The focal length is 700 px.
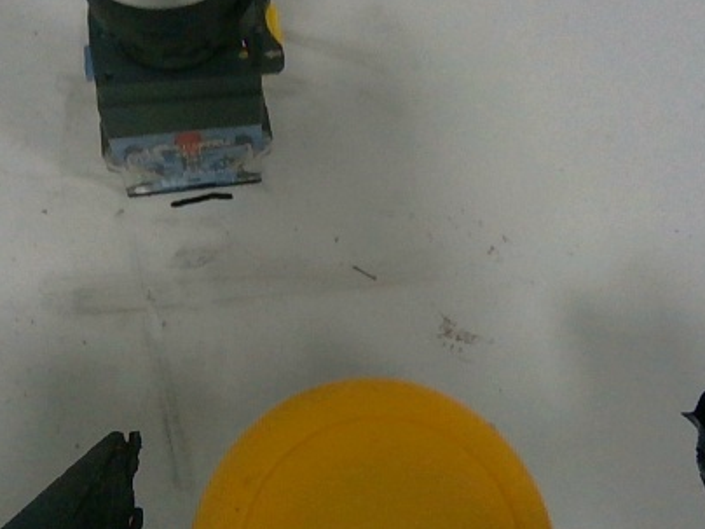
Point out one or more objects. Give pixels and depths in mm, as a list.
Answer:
- white bench [611,81]: 194 mm

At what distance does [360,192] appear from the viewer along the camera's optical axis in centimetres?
16.9

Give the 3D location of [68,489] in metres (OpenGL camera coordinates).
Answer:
(-0.035, -0.027, -0.083)

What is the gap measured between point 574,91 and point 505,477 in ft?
0.470

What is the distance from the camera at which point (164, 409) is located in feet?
0.468

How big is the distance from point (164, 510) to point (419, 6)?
0.146 meters

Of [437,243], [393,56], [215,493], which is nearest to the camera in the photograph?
[215,493]

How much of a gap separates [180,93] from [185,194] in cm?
3.6

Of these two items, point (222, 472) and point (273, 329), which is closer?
point (222, 472)

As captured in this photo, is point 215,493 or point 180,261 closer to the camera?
point 215,493

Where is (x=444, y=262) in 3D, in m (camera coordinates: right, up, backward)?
(0.021, 0.000, -0.165)

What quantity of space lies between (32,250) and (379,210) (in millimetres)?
80

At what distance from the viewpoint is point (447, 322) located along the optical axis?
159 mm

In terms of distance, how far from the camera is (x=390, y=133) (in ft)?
0.582

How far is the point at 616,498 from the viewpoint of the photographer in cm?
14.8

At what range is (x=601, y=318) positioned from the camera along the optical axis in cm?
16.4

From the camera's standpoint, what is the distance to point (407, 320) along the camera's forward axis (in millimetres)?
158

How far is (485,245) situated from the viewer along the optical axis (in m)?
0.168
